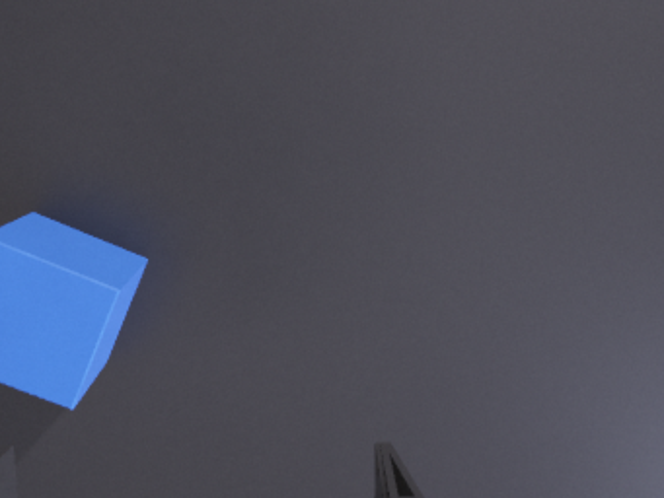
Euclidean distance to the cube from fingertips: 3.1 inches
